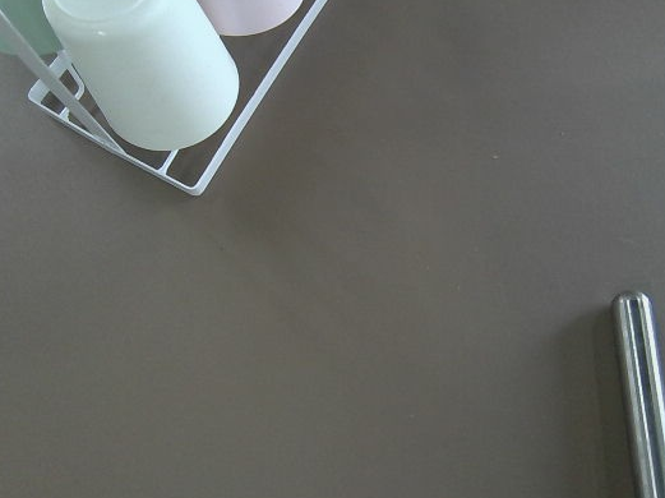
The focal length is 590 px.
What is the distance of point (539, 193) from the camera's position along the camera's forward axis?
40.3cm

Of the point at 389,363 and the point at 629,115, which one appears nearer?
the point at 389,363

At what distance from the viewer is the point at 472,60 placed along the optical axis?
0.426 m

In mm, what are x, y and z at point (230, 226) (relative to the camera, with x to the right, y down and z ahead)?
(-68, -15, 400)

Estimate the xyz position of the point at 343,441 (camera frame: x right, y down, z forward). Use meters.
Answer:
(0.007, 0.119, 0.369)

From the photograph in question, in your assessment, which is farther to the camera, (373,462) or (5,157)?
(5,157)

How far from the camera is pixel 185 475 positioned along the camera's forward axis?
14.40 inches

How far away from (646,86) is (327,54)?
9.16 inches

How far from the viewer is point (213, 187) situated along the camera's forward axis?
40.7 cm

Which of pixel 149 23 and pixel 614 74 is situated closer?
pixel 149 23

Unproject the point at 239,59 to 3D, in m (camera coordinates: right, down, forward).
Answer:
(-0.066, -0.136, 0.427)

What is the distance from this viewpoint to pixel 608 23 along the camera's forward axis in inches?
17.01

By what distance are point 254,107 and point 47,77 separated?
5.50 inches

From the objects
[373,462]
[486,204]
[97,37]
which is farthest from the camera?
[486,204]

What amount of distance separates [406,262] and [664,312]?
6.84 inches

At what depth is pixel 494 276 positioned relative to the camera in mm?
391

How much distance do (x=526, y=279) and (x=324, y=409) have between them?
15.7 centimetres

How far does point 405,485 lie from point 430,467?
0.062 ft

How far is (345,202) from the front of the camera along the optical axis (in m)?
0.403

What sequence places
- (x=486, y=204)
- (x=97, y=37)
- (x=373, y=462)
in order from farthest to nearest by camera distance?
(x=486, y=204), (x=373, y=462), (x=97, y=37)

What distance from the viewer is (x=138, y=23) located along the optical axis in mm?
252

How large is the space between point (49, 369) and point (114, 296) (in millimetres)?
59

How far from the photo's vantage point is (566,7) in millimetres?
435
